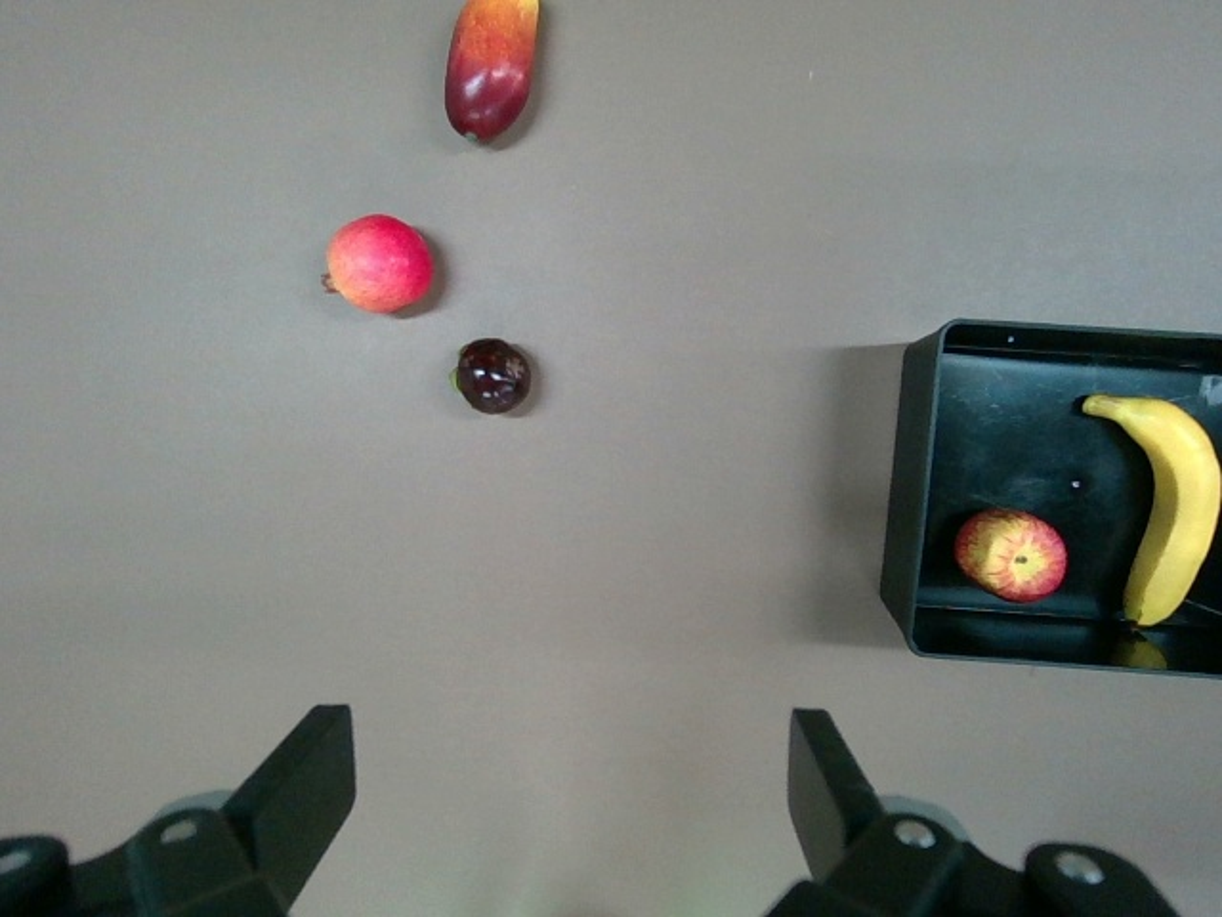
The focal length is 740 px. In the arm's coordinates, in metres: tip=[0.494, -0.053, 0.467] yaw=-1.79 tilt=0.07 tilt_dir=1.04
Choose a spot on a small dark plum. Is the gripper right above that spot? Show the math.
Small dark plum: pixel (489, 373)
Going straight down, the gripper lands at: (640, 501)
Error right in the image ~ -0.114 m
Error up in the image ~ 0.108 m
Image right, in the arm's axes = (cos(yaw), sin(yaw)) = (cos(-1.79), sin(-1.79)) = (-0.217, -0.976)
Image up, in the arm's axes = (-sin(yaw), cos(yaw)) = (0.976, -0.217)
Move = error right * image right + error up * image up = -0.114 * (-0.217, -0.976) + 0.108 * (0.976, -0.217) = (0.130, 0.088) m
New position = tip + move = (0.494, -0.053) + (0.130, 0.088) = (0.624, 0.035) m
Length of the move = sqrt(0.130**2 + 0.088**2) = 0.157 m
Lined up (within 0.02 m)? 0.157 >= 0.02, so no
